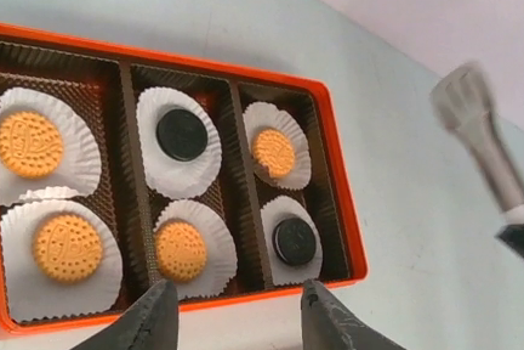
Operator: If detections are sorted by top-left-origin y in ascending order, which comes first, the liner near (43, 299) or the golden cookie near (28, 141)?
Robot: the golden cookie
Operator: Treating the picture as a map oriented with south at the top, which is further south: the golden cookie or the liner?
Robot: the golden cookie
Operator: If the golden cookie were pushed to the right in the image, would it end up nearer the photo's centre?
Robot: yes
